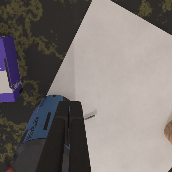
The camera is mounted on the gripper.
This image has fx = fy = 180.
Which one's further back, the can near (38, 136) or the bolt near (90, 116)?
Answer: The bolt.
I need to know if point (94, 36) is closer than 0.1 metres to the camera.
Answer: No.
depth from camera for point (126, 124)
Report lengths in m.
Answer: 0.314 metres.
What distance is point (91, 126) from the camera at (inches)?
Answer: 12.3 inches.
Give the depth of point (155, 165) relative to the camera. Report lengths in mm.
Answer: 347 millimetres.
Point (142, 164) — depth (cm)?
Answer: 34.4 centimetres.
